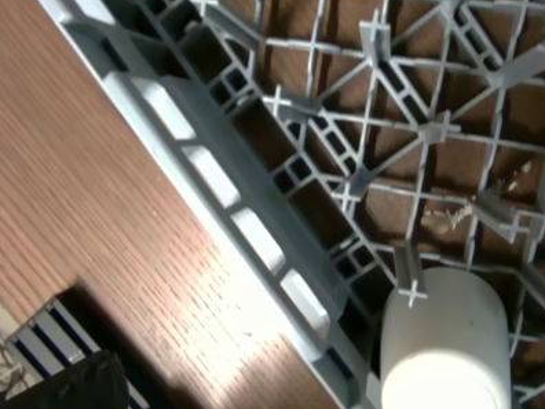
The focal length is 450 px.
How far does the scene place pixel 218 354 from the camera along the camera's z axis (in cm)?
33.5

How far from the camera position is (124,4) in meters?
0.275

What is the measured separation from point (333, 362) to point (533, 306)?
0.137m

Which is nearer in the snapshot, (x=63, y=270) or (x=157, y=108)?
(x=157, y=108)

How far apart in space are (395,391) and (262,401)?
0.526 feet

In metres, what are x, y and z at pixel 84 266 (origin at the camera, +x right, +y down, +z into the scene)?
(-0.137, 0.046, 0.352)

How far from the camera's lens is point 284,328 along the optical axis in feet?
0.683

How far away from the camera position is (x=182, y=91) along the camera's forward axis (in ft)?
0.855

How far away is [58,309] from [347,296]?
0.210m

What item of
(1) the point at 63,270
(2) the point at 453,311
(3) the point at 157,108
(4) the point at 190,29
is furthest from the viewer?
(1) the point at 63,270

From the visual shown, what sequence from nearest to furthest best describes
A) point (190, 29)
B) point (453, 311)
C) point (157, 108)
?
point (453, 311) < point (157, 108) < point (190, 29)

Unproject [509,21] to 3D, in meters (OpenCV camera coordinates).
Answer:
(0.137, -0.106, 0.243)

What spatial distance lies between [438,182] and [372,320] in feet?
0.325

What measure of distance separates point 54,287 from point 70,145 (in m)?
0.109

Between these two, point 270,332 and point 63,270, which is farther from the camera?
point 63,270

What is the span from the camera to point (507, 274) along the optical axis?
0.260 metres

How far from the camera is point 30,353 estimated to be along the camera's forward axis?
35.0 centimetres

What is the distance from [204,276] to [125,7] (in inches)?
7.02

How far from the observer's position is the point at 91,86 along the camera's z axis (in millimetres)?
330

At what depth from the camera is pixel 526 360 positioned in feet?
0.887

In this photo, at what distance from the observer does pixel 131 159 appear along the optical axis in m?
0.330

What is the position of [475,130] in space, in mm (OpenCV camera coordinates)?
(123, -45, 258)

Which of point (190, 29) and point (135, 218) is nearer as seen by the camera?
point (190, 29)
